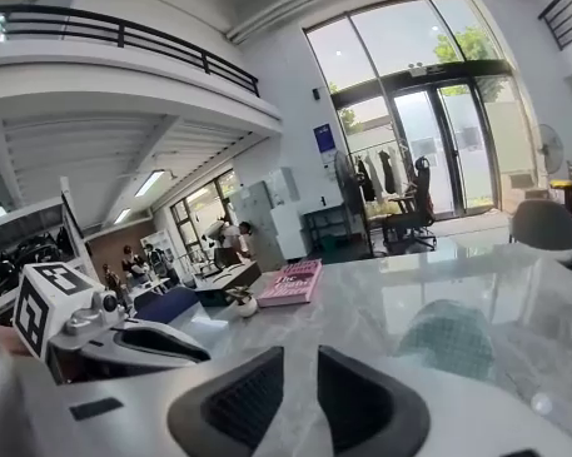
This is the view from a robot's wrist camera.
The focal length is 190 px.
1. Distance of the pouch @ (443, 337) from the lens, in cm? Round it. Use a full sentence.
From the lens, the pouch @ (443, 337) is about 17 cm away.
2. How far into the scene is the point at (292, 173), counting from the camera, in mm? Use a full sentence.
The point at (292, 173) has a depth from the camera of 3534 mm.
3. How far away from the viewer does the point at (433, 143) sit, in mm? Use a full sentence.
The estimated depth of the point at (433, 143) from the camera is 2563 mm.
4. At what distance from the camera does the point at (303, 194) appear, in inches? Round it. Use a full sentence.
The z-distance from the camera to the point at (303, 194) is 139 in.
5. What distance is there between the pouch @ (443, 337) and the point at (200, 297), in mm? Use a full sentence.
From the pouch @ (443, 337) to the point at (200, 297) it is 718 mm.
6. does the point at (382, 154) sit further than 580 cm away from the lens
No.
